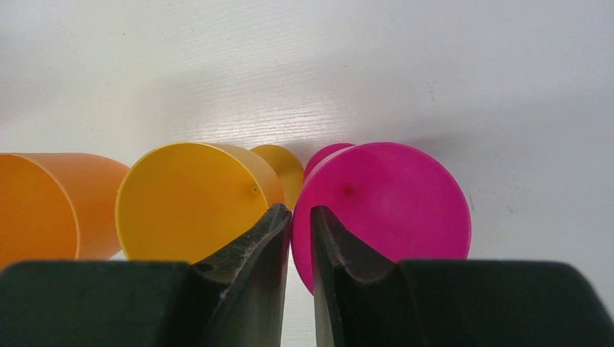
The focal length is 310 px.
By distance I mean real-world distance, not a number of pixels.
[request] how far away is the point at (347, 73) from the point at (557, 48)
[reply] about 0.186 meters
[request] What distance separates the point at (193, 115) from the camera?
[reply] about 0.322 meters
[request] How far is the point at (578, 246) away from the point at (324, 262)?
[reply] about 0.325 meters
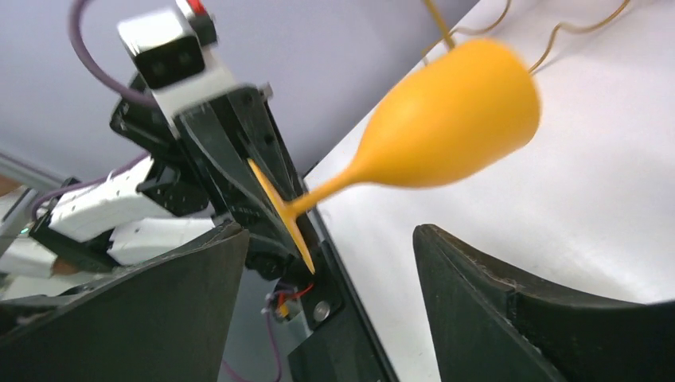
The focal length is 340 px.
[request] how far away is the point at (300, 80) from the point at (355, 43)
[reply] about 0.133 meters
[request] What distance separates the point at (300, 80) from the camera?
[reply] about 0.697 meters
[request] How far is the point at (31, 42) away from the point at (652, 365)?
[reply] about 0.731 meters
